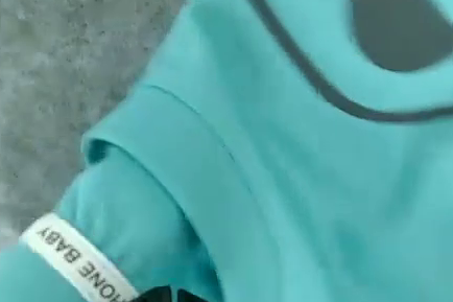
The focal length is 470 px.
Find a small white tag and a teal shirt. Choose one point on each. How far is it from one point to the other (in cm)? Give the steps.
Small white tag: at (51, 237), depth ≈ 13.3 cm
Teal shirt: at (332, 122), depth ≈ 14.7 cm
Difference across the image ≈ 9.1 cm
Depth difference = 14.7 − 13.3 = 1.4 cm
Straight-line distance = √(difference across the image² + depth difference²) = √(9.1² + 1.4²) = 9.2 cm
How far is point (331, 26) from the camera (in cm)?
13.8
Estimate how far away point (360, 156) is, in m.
0.14
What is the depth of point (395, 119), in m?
0.15
